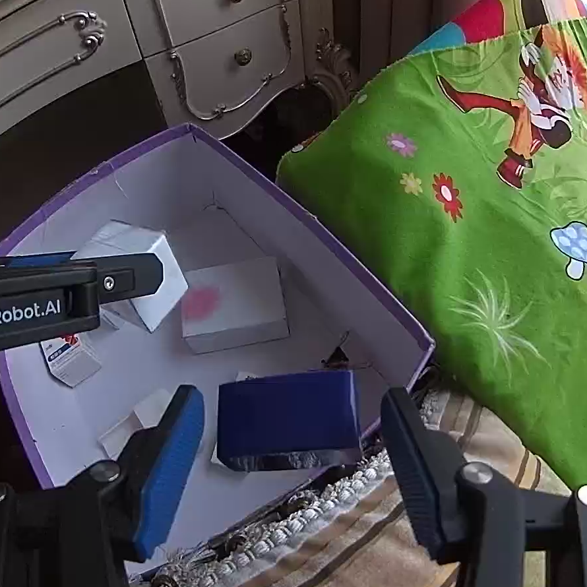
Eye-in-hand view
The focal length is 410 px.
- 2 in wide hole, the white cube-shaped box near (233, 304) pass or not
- no
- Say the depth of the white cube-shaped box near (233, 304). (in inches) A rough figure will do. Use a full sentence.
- Looking through the camera, the white cube-shaped box near (233, 304) is about 13 in away.
